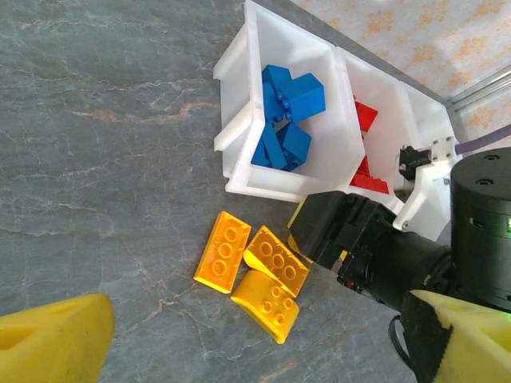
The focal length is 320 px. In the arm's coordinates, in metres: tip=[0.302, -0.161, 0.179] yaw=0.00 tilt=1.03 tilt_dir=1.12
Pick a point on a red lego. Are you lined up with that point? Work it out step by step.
Red lego: pixel (366, 113)
Going straight down, the gripper lands at: (121, 324)
Error right in the picture ≈ 0.263 m
Error up in the picture ≈ 0.264 m
Picture right, in the arm's axes = (cos(yaw), sin(yaw)) = (cos(0.00), sin(0.00)) = (1.000, 0.000)
Picture up, in the arm's axes = (-sin(yaw), cos(yaw)) = (0.000, 1.000)
Move = error right * picture right + error up * picture up = 0.263 * (1.000, 0.000) + 0.264 * (0.000, 1.000) = (0.263, 0.264) m
New position = tip + move = (0.302, -0.161) + (0.263, 0.264) = (0.565, 0.103) m
Length of the move = sqrt(0.263^2 + 0.264^2) = 0.373 m
Lined up (within 0.02 m)? 0.373 >= 0.02, so no
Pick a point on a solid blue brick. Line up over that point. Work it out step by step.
Solid blue brick: pixel (300, 95)
Going straight down, the gripper lands at: (121, 324)
Error right in the picture ≈ 0.125 m
Error up in the picture ≈ 0.215 m
Picture right, in the arm's axes = (cos(yaw), sin(yaw)) = (cos(0.00), sin(0.00)) = (1.000, 0.000)
Picture up, in the arm's axes = (-sin(yaw), cos(yaw)) = (0.000, 1.000)
Move = error right * picture right + error up * picture up = 0.125 * (1.000, 0.000) + 0.215 * (0.000, 1.000) = (0.125, 0.215) m
New position = tip + move = (0.302, -0.161) + (0.125, 0.215) = (0.427, 0.054) m
Length of the move = sqrt(0.125^2 + 0.215^2) = 0.249 m
Already lined up (within 0.02 m)? 0.249 >= 0.02, so no
